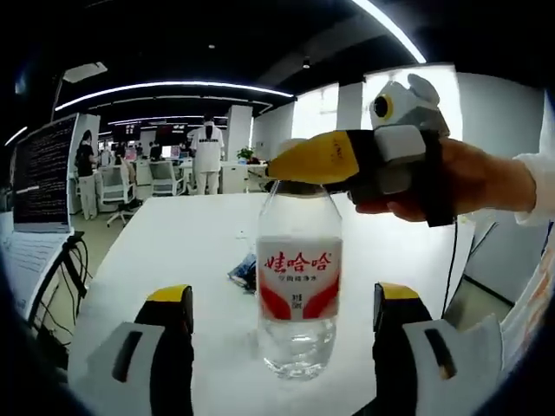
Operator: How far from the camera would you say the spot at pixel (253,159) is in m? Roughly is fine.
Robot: 3.76 meters
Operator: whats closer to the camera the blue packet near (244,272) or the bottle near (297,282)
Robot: the bottle
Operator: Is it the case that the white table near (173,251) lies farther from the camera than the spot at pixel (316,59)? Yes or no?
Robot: no
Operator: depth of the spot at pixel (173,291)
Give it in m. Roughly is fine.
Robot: 0.08 meters
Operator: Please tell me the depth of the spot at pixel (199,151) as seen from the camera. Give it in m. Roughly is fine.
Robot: 2.48 meters
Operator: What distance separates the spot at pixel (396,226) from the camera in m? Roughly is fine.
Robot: 0.81 meters
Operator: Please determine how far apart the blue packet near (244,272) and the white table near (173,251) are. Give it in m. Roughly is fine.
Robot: 0.24 meters
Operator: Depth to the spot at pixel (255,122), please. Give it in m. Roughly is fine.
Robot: 6.78 meters
